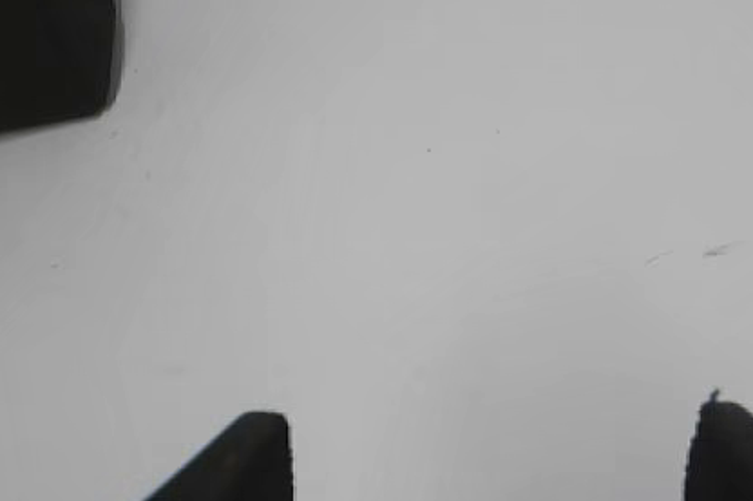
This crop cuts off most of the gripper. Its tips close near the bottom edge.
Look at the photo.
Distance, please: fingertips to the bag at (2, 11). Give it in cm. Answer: 37.2 cm
